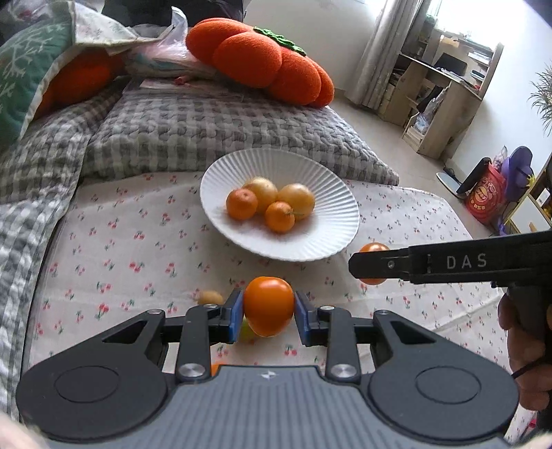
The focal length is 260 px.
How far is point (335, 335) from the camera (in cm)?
8.0
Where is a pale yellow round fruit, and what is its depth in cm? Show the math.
Pixel: (297, 195)
Edges: (285, 186), (310, 213)
Size in the image = √((310 - 285)² + (213 - 186)²) = 37 px
Actual size ≈ 4.9 cm
Distance = focal length × actual size / size in the image = 260 × 4.9 / 37 = 34.4 cm
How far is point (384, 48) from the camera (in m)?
1.62
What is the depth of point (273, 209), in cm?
30.8
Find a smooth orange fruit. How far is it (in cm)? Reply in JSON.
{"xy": [269, 299], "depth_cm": 14.0}
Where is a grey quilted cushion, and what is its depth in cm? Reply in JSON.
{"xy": [156, 131], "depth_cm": 33.8}
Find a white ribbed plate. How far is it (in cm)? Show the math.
Pixel: (323, 234)
Edges: (202, 179), (357, 231)
Size in the image = √((357 - 202)² + (231 - 179)²) = 163 px
Actual size ≈ 20.6 cm
Distance = focal length × actual size / size in the image = 260 × 20.6 / 163 = 32.9 cm
